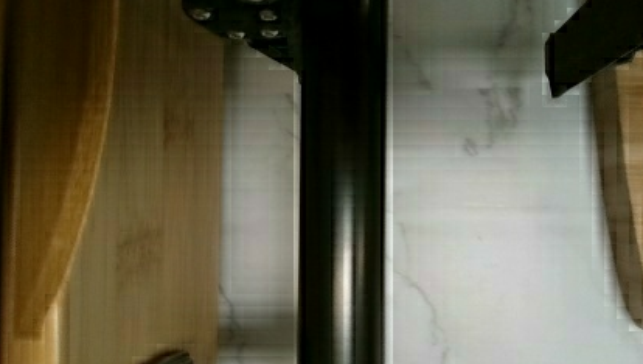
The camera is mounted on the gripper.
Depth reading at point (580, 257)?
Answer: 19 cm.
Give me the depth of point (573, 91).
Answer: 19 cm.
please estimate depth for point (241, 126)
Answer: 21 cm.
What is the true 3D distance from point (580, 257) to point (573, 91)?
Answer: 7 cm.
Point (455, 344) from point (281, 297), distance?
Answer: 7 cm.
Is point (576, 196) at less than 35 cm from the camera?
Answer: Yes.
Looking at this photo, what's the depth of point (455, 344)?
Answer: 20 cm.
